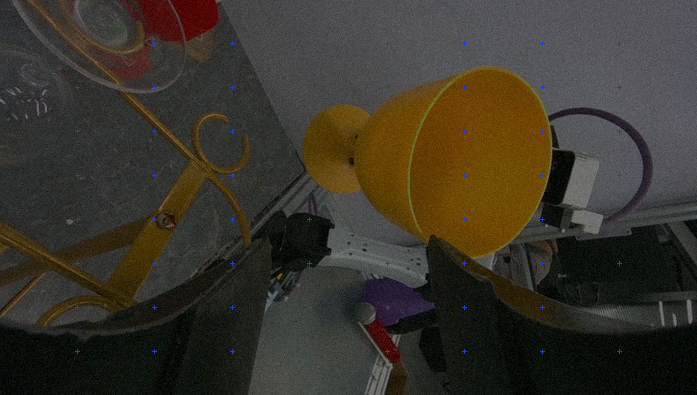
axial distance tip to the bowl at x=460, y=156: 7 centimetres.
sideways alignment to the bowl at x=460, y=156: 6 centimetres to the right.
